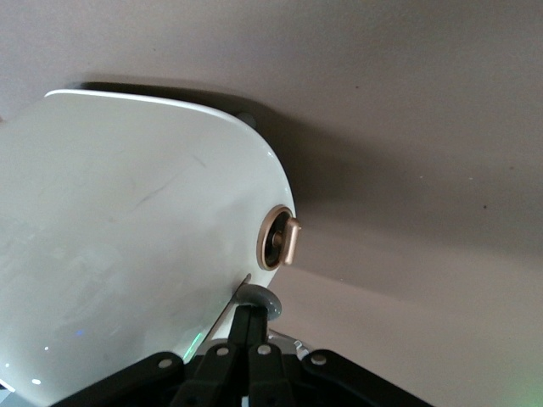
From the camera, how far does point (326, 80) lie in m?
0.16

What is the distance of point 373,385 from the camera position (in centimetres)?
8.9

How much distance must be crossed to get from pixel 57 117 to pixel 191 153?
0.11m

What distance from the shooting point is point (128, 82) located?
231 millimetres

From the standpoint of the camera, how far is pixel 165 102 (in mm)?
197

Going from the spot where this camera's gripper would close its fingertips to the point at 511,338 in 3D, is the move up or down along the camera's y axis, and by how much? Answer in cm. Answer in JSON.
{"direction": "down", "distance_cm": 4.1}

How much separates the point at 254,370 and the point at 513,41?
0.470 feet

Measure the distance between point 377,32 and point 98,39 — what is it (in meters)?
0.18

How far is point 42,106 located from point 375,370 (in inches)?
16.07

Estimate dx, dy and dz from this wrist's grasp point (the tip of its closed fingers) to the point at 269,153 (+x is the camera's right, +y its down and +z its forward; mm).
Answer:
(6, -81, 29)

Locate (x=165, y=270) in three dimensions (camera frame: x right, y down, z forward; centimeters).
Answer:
(-4.5, 2.7, 13.5)

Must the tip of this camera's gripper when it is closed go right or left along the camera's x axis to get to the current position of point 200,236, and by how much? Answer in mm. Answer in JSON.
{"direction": "left", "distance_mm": 24}

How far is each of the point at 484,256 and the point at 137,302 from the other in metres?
0.19

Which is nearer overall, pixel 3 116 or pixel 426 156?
pixel 426 156

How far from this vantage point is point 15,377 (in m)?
0.11

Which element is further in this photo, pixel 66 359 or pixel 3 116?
pixel 3 116

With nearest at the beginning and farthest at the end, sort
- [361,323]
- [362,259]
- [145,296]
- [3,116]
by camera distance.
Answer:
[145,296]
[362,259]
[361,323]
[3,116]

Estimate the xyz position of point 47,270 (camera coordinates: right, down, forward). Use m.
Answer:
(-0.085, 0.025, 0.121)

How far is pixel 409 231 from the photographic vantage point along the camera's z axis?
203 millimetres

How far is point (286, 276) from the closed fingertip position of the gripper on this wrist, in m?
0.17

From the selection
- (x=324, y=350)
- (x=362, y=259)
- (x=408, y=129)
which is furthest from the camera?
(x=362, y=259)

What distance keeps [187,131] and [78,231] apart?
0.239 feet

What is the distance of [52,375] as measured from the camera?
112mm

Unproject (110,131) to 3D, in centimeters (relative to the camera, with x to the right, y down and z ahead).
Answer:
(-9.1, -4.0, 18.0)

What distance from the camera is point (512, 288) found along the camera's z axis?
19.5 cm

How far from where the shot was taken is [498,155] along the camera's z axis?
0.15m

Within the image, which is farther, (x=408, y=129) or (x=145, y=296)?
(x=408, y=129)
